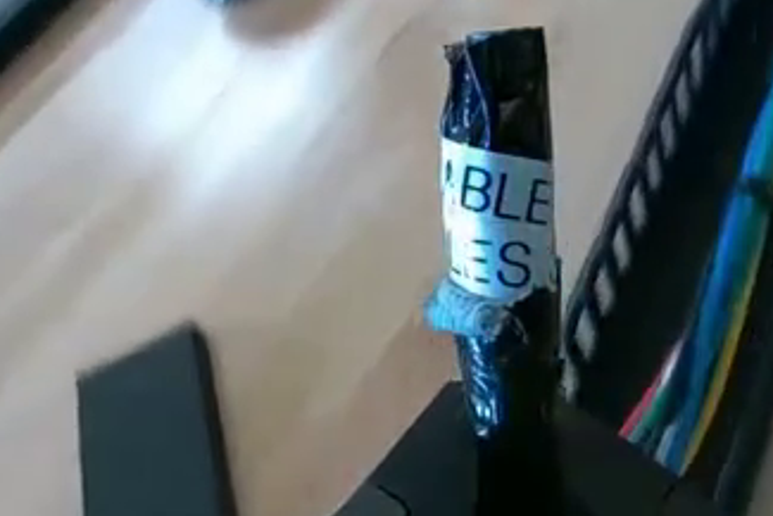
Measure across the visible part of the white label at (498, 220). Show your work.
True size ~ 1.5 cm
Edges: (495, 152), (503, 300)
Size in the image = sqrt((503 - 495)**2 + (300 - 152)**2) = 148 px
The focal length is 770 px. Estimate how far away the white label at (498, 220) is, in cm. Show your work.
Distance from the camera = focal length * true size / size in the image = 770 * 1.5 / 148 = 7.8 cm
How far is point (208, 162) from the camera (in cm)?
33.5
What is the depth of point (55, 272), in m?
0.33
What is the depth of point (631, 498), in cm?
7.1
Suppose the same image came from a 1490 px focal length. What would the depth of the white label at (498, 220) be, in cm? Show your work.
Distance from the camera = focal length * true size / size in the image = 1490 * 1.5 / 148 = 15.1 cm
